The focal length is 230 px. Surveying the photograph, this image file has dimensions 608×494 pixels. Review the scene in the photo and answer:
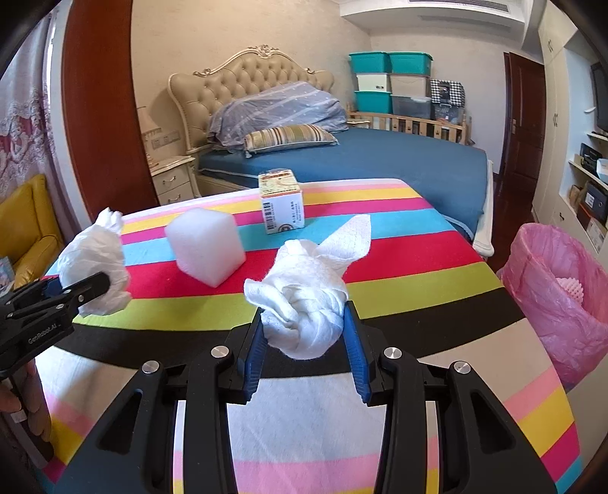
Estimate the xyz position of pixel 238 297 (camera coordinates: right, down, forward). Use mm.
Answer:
(-63, 43, 210)

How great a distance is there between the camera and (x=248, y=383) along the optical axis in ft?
0.22

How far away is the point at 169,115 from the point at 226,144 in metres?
0.66

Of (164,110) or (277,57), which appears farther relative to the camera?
(277,57)

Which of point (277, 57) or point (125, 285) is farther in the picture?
point (277, 57)

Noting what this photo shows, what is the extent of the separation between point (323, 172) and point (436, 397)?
3.239 ft

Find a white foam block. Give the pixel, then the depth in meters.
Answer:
(205,247), 0.201 meters

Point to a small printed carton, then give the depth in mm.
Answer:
(281,205), 276 mm

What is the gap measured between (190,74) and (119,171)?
1.54 m

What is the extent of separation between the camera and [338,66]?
2.54 metres

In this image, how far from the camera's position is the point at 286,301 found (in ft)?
0.35

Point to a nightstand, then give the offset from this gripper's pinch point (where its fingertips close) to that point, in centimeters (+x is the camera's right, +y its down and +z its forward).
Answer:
(171, 178), offset (-96.6, -55.8, 128.0)

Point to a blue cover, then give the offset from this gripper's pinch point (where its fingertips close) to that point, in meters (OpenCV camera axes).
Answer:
[380,155], offset (0.376, -0.527, 0.962)

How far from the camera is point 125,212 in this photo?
24.04 inches

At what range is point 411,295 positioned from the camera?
0.19 m

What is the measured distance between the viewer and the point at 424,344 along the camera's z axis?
0.15 meters

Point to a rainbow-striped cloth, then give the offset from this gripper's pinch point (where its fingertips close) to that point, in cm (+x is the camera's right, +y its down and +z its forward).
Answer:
(418, 266), offset (11.5, -2.1, 9.6)

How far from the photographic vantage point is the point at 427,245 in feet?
0.83

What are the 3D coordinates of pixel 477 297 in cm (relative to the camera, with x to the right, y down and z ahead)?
(16.6, 4.5, 18.0)

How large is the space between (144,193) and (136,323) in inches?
26.06

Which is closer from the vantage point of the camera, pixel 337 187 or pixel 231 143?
pixel 337 187

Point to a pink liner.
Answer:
[559,288]

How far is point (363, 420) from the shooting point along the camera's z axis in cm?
11.5
